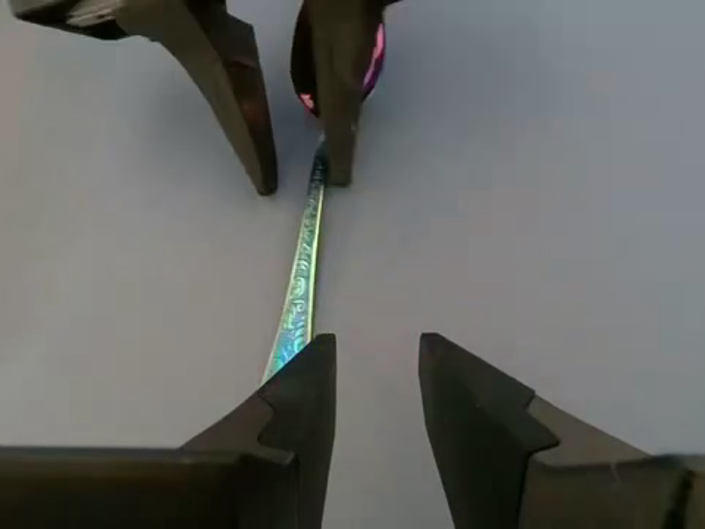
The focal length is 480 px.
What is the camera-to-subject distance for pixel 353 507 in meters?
0.141

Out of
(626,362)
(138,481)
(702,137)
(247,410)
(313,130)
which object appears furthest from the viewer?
(313,130)

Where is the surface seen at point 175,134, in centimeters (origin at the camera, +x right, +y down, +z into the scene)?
(-8.5, -6.3, 22.5)

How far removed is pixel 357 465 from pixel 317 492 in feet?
0.248

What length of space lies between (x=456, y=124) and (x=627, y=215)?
0.237 feet

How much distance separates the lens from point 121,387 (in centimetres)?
17.2

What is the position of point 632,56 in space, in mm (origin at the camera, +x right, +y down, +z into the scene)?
(111, -83, 194)

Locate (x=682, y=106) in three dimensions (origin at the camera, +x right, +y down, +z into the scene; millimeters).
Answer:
(121, -58, 179)

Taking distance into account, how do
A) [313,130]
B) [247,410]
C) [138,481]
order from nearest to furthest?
[138,481], [247,410], [313,130]

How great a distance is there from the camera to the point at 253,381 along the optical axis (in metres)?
0.164

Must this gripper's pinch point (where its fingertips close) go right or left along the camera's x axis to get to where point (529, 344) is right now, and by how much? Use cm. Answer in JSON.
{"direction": "right", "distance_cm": 5.0}

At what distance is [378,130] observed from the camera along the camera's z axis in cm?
20.2

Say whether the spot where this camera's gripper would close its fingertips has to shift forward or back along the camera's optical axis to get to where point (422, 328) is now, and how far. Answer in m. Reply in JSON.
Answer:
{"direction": "forward", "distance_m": 0.051}

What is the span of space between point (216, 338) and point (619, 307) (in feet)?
0.447

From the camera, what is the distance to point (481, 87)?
0.661ft

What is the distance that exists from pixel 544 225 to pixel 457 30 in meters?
0.107

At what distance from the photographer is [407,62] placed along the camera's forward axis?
21.6 cm

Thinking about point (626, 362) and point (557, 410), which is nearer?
point (557, 410)

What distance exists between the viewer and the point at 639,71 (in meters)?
0.190

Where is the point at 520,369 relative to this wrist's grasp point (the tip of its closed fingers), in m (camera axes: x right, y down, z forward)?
(0.047, 0.012, 0.040)

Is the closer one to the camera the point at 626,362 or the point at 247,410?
the point at 247,410

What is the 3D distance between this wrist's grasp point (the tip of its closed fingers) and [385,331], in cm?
5.3

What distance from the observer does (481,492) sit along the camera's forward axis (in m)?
0.073

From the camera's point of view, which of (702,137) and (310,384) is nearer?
(310,384)

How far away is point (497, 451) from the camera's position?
0.068 m

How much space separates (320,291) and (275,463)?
12.9 centimetres

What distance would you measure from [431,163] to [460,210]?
0.025 meters
